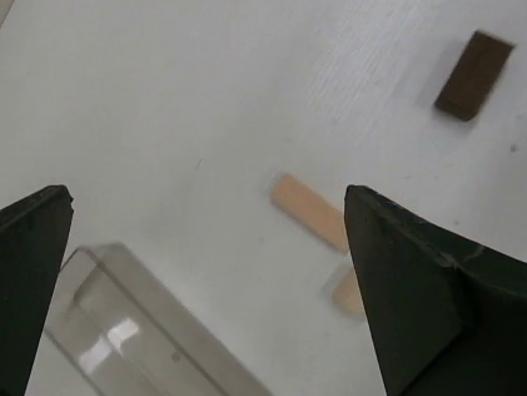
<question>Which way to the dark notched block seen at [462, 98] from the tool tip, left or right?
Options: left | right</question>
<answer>right</answer>
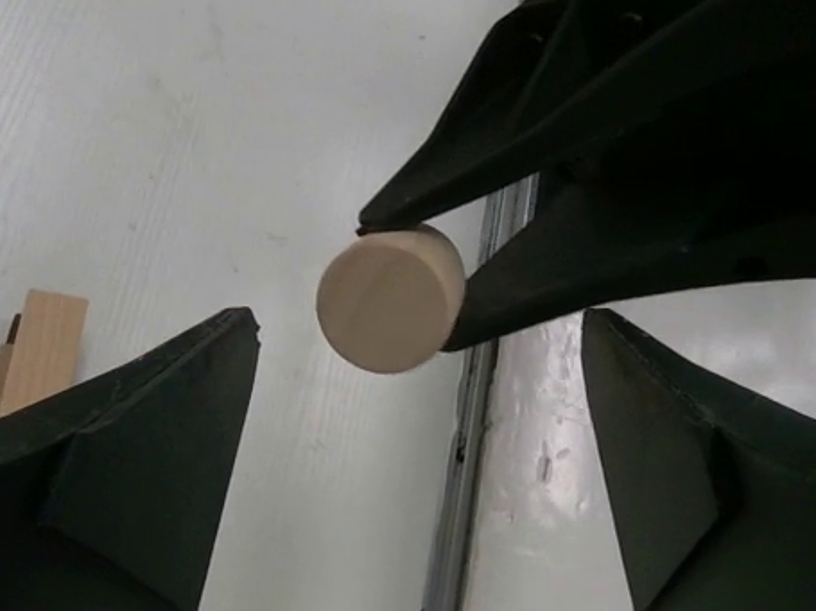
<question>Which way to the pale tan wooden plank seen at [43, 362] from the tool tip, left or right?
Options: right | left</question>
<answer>left</answer>
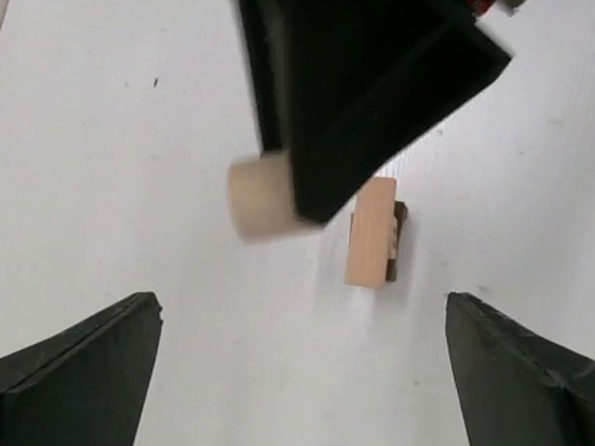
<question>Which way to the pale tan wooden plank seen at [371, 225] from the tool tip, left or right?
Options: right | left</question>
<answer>right</answer>
